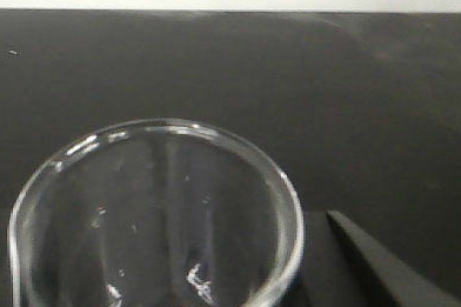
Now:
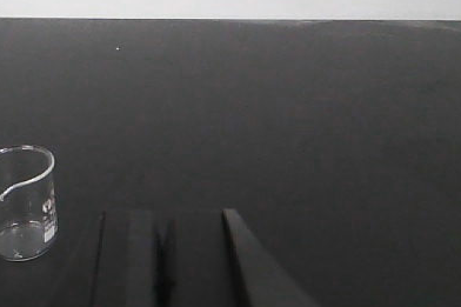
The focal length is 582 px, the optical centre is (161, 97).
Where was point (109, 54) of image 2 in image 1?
[6, 58]
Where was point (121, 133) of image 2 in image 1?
[17, 161]
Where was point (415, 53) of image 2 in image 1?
[295, 52]
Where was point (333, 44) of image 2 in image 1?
[223, 41]
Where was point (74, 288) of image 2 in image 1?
on the gripper
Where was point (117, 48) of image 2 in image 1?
[13, 49]
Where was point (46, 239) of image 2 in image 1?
out of view
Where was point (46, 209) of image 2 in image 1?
out of view
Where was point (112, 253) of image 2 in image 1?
on the gripper
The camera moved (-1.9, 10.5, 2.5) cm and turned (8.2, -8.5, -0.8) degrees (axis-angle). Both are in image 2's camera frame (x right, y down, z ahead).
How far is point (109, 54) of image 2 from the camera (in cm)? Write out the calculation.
In image 1: (6, 58)
Lens distortion: small
With the camera's turn undone = (6, 58) rotated by (-8.2, 8.5, 0.8) degrees = (96, 140)
Disparity in y = 140 − 54 = 86 px
Pixels from centre = 140 − 97 = 43 px
Depth = (focal length × move down − pixels from centre × move ahead) ÷ disparity = (582 × 10.5 − 43 × 2.5) ÷ 86 = (6111 − 107.5) ÷ 86 = 6003.5 ÷ 86 = 69.8 cm
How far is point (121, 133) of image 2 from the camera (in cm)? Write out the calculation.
In image 1: (17, 161)
Lens distortion: small
With the camera's turn undone = (17, 161) rotated by (-8.2, 8.5, 0.8) degrees = (102, 243)
Disparity in y = 243 − 133 = 110 px
Pixels from centre = 243 − 97 = 146 px
Depth = (focal length × move down − pixels from centre × move ahead) ÷ disparity = (582 × 10.5 − 146 × 2.5) ÷ 110 = (6111 − 365) ÷ 110 = 5746 ÷ 110 = 52.2 cm
